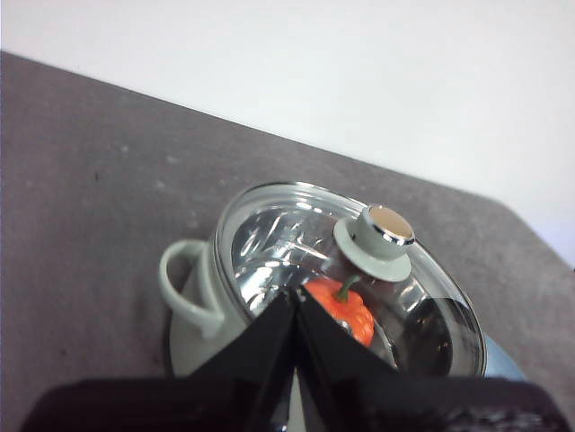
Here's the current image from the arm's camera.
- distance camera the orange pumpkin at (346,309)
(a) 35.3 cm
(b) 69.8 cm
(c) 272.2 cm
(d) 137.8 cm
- a
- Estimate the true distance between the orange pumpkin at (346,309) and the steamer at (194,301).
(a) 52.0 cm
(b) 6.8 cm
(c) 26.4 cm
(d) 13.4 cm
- d
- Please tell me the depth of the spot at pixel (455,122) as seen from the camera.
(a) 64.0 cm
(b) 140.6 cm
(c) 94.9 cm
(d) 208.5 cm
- c
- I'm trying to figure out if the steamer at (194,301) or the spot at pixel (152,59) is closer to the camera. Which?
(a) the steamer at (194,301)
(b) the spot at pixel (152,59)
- a
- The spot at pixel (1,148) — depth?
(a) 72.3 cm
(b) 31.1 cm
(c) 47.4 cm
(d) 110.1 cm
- c
